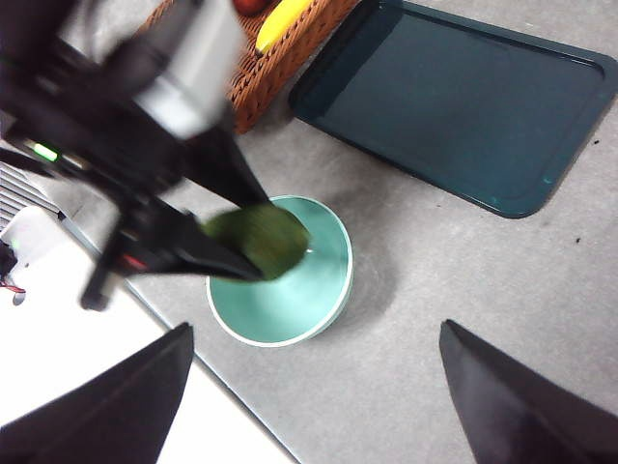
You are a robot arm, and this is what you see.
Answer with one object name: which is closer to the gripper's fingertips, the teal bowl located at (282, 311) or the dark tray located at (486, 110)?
The teal bowl.

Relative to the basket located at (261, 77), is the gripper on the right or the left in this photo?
Right.

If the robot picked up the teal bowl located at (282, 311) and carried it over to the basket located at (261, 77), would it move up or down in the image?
Up.

